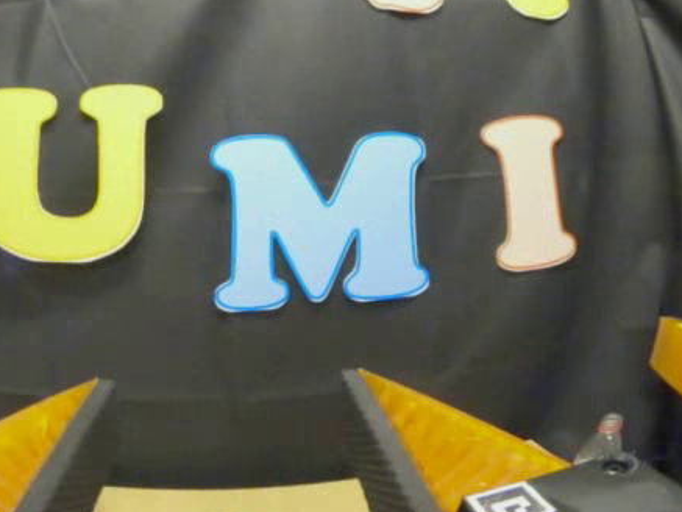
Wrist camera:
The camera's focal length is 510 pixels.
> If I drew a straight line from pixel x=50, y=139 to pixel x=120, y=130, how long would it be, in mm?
134 millimeters.
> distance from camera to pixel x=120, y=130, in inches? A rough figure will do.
30 inches.
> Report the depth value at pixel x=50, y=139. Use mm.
734 millimeters.
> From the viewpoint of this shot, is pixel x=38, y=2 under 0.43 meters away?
No.
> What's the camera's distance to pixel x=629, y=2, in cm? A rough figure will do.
90 centimeters.
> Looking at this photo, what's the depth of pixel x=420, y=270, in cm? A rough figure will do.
90 centimeters.
